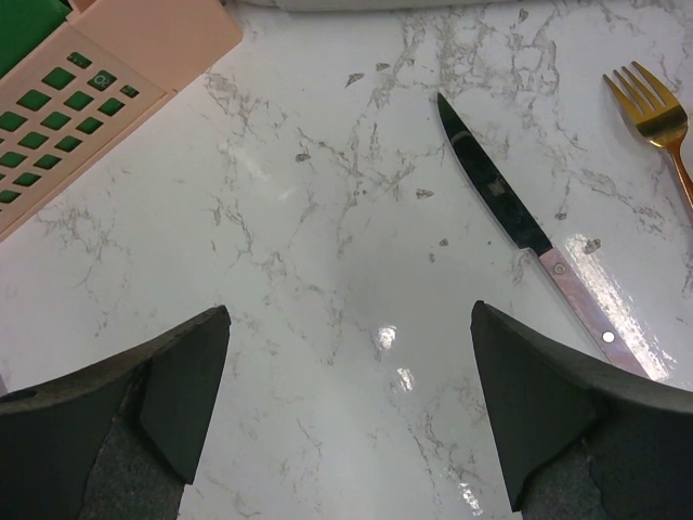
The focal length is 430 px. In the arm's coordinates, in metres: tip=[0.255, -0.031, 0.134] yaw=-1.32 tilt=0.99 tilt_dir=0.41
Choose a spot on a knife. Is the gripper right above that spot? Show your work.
Knife: pixel (506, 206)
Going straight down, the gripper lands at: (395, 308)
Error right in the image ≈ 0.069 m
Error up in the image ≈ 0.062 m
Image right, in the arm's axes = (cos(yaw), sin(yaw)) = (cos(-1.32), sin(-1.32)) = (0.248, -0.969)
Image up, in the arm's axes = (-sin(yaw), cos(yaw)) = (0.969, 0.248)
Move = error right × image right + error up × image up = 0.069 × (0.248, -0.969) + 0.062 × (0.969, 0.248) = (0.077, -0.051) m
New position = tip + move = (0.255, -0.031) + (0.077, -0.051) = (0.332, -0.082) m
Distance to move = √(0.077² + (-0.051)²) = 0.092 m
Lined up (within 0.02 m)? 0.092 ≥ 0.02, so no
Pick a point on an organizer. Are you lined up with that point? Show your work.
Organizer: pixel (121, 56)
Going straight down, the gripper lands at: (395, 308)
Error right in the image ≈ -0.157 m
Error up in the image ≈ 0.154 m
Image right, in the arm's axes = (cos(yaw), sin(yaw)) = (cos(-1.32), sin(-1.32)) = (0.248, -0.969)
Image up, in the arm's axes = (-sin(yaw), cos(yaw)) = (0.969, 0.248)
Move = error right × image right + error up × image up = -0.157 × (0.248, -0.969) + 0.154 × (0.969, 0.248) = (0.110, 0.190) m
New position = tip + move = (0.255, -0.031) + (0.110, 0.190) = (0.365, 0.159) m
Distance to move = √(0.110² + 0.190²) = 0.220 m
Lined up (within 0.02 m)? 0.220 ≥ 0.02, so no
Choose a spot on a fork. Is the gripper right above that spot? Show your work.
Fork: pixel (655, 113)
Going straight down, the gripper lands at: (395, 308)
Error right in the image ≈ 0.151 m
Error up in the image ≈ 0.110 m
Image right, in the arm's axes = (cos(yaw), sin(yaw)) = (cos(-1.32), sin(-1.32)) = (0.248, -0.969)
Image up, in the arm's axes = (-sin(yaw), cos(yaw)) = (0.969, 0.248)
Move = error right × image right + error up × image up = 0.151 × (0.248, -0.969) + 0.110 × (0.969, 0.248) = (0.144, -0.119) m
New position = tip + move = (0.255, -0.031) + (0.144, -0.119) = (0.399, -0.150) m
Distance to move = √(0.144² + (-0.119)²) = 0.187 m
Lined up (within 0.02 m)? 0.187 ≥ 0.02, so no
